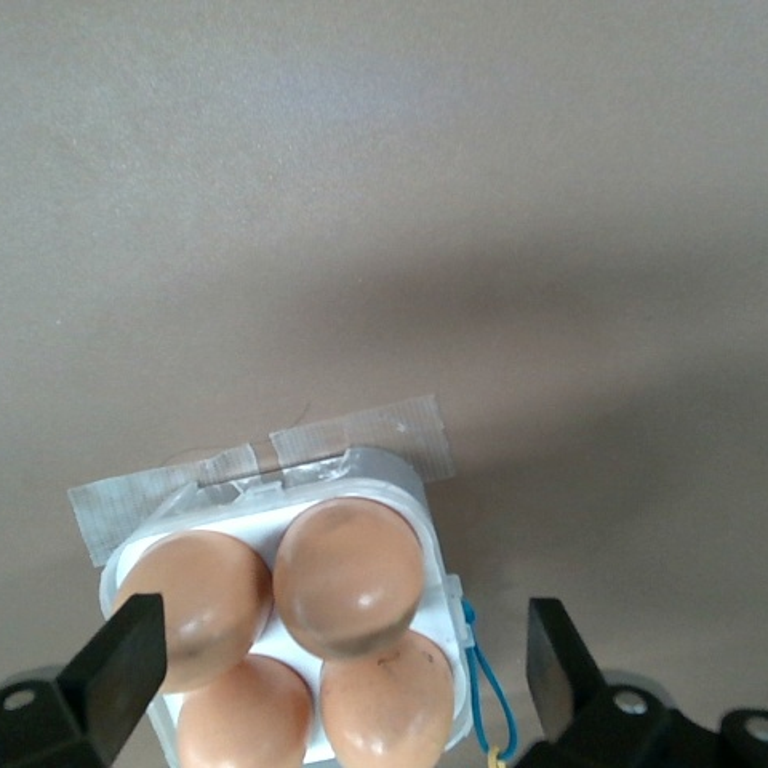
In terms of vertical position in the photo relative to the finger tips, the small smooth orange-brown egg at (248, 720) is further down.
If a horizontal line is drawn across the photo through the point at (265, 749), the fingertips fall above it.
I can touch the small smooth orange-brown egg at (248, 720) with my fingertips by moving 3 centimetres to the left, 4 centimetres down and 1 centimetre forward.
